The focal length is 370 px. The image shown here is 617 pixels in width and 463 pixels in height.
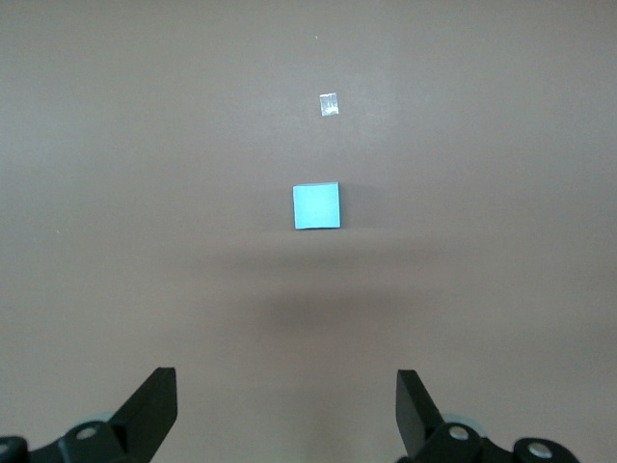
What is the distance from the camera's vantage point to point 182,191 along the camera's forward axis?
22.62 inches

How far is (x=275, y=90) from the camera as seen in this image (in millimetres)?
540

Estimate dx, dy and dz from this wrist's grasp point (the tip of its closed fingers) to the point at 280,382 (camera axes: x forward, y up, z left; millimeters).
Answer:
(457, -182, 42)

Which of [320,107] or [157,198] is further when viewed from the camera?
[157,198]

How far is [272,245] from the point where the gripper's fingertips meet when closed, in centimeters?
42.3

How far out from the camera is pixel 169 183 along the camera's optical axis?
574mm

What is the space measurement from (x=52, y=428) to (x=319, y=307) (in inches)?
21.06

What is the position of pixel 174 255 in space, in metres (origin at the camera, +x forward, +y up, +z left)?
(0.594, -0.031, 0.219)

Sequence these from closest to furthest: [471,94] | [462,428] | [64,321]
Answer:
1. [462,428]
2. [471,94]
3. [64,321]

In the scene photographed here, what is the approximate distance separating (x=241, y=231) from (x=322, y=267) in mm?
138

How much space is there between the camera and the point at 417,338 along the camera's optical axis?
1.943 feet

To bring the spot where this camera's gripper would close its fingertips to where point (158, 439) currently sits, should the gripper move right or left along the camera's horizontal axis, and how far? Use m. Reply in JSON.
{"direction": "left", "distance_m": 0.045}

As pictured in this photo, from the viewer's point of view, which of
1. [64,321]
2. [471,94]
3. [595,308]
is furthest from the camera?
[64,321]

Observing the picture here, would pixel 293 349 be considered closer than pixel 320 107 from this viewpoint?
No

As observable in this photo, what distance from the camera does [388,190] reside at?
21.86 inches

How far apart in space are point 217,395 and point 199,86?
500mm

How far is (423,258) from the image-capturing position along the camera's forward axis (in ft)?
1.87

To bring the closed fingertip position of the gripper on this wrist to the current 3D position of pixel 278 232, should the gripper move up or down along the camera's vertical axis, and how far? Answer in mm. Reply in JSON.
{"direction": "up", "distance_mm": 66}

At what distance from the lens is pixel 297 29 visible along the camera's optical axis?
523 mm

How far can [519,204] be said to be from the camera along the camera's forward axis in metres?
0.55

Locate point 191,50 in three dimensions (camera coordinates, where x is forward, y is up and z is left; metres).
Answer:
(0.536, 0.267, 0.174)

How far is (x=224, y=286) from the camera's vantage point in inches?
23.53

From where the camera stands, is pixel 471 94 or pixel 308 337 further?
pixel 308 337

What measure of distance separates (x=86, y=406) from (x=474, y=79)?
825mm

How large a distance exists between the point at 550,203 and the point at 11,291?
871mm

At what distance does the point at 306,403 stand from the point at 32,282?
0.50m

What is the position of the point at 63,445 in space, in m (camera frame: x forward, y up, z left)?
(0.100, -0.056, 0.067)
